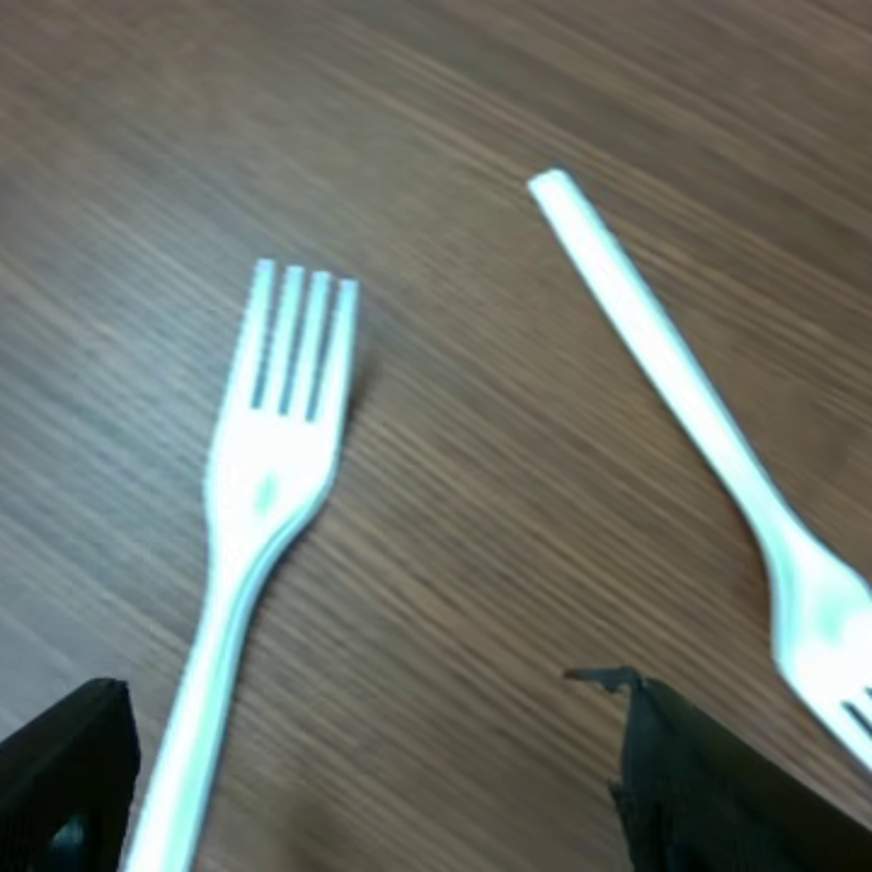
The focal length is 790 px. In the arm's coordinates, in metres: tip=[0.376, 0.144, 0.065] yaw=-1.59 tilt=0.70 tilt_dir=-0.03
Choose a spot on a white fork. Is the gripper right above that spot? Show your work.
White fork: at (853, 669)
Spot straight below the gripper: (374, 679)
Error right in the picture ~ 0.105 m
Error up in the picture ~ 0.003 m
Picture right, in the arm's axes = (cos(yaw), sin(yaw)) = (cos(-1.59), sin(-1.59)) = (-0.019, -1.000)
Picture up, in the arm's axes = (-sin(yaw), cos(yaw)) = (1.000, -0.019)
Move = error right * picture right + error up * picture up = 0.105 * (-0.019, -1.000) + 0.003 * (1.000, -0.019) = (0.001, -0.105) m
Goal = tip + move = (0.376, 0.144) + (0.001, -0.105) = (0.377, 0.039) m
Distance to move = sqrt(0.001**2 + (-0.105)**2) = 0.105 m
Lined up (within 0.02 m)? 0.105 >= 0.02, so no
